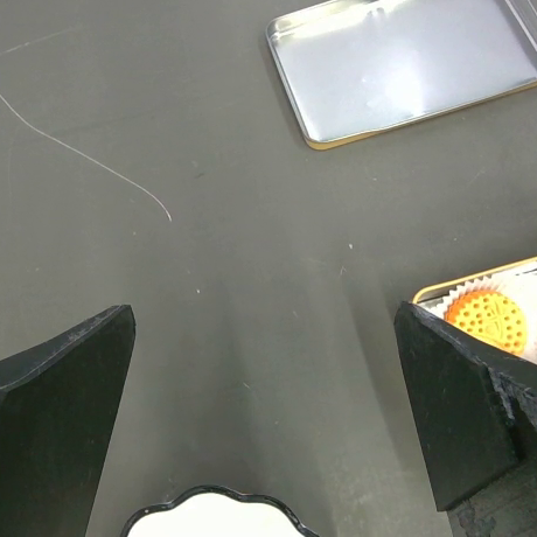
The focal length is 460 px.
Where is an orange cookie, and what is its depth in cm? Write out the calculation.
Pixel: (485, 314)
Opposite edges: (456, 299), (526, 334)
Span in the image = sqrt((526 - 456)**2 + (334 - 299)**2) = 78 px
Physical span ~ 4.4 cm
Depth = focal length * physical span / span in the image = 460 * 4.4 / 78 = 25.9 cm
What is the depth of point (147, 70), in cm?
36.9
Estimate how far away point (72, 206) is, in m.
0.337
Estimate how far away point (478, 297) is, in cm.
25.7
